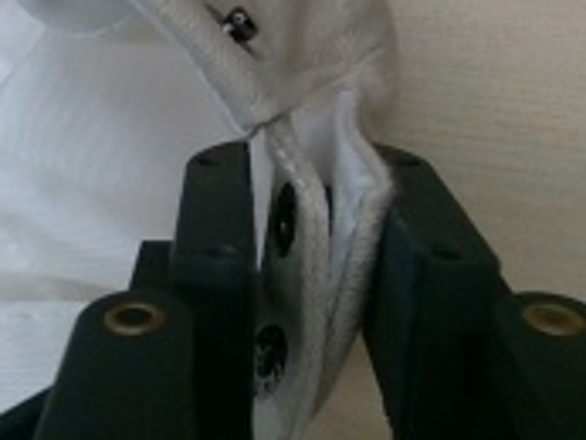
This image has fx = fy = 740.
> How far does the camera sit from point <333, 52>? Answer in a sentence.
As far as I can tell, point <333, 52> is 11.5 cm from the camera.
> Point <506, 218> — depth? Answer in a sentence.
In this image, the depth of point <506, 218> is roughly 15.8 cm.
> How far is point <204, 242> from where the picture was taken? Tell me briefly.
Point <204, 242> has a depth from the camera of 7.9 cm.
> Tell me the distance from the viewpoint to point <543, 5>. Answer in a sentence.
From the viewpoint of this photo, point <543, 5> is 16.2 cm away.
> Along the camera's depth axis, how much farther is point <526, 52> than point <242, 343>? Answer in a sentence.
Behind point <242, 343>, at a greater camera distance, sits point <526, 52>, by 8.3 cm.
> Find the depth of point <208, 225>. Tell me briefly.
The range from the camera to point <208, 225> is 8.2 cm.
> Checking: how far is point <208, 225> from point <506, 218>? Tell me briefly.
Going straight from point <208, 225> to point <506, 218> covers 9.3 cm.
